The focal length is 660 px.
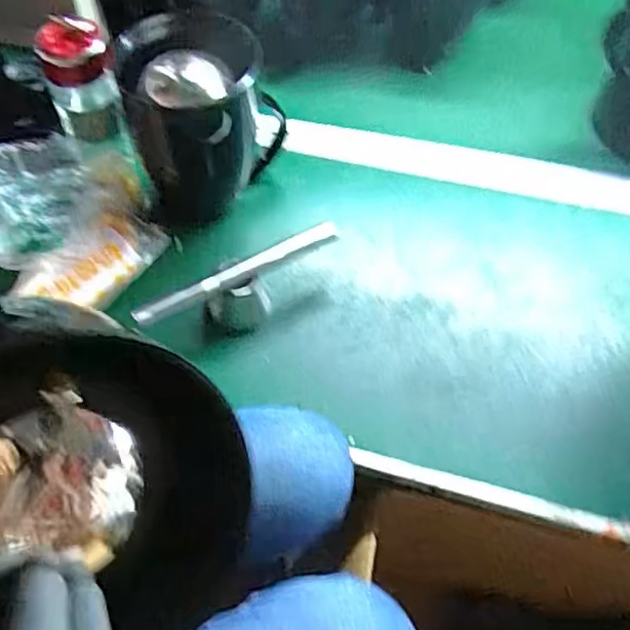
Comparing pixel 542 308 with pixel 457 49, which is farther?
pixel 457 49

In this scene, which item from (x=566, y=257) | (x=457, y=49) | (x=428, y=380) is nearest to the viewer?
(x=428, y=380)

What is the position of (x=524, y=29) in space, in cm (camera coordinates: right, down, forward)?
(25.5, -35.3, 82.9)

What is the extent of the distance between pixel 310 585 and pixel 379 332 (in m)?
0.255

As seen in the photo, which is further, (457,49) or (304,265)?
(457,49)

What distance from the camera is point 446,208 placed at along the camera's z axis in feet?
2.384

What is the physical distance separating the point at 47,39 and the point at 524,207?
519mm

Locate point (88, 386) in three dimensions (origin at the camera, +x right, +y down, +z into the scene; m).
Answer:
(-0.081, 0.025, 0.227)

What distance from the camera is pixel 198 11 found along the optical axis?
889 millimetres

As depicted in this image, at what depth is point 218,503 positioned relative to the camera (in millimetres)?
246

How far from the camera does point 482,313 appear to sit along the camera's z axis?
2.188 feet

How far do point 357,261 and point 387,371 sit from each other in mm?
120

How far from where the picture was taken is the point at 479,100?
2.768ft

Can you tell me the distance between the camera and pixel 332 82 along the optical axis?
80.9 cm

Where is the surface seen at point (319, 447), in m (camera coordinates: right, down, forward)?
(0.002, 0.095, 0.483)

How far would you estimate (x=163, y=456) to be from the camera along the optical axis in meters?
0.239

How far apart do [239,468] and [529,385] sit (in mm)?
449

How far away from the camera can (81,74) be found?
0.594 m

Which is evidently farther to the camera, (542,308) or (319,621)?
(542,308)

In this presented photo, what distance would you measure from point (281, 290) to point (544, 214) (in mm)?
299

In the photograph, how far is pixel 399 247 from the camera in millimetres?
686

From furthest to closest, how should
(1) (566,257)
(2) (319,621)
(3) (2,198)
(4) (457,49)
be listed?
(4) (457,49), (1) (566,257), (3) (2,198), (2) (319,621)

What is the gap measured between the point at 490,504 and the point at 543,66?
0.558 metres
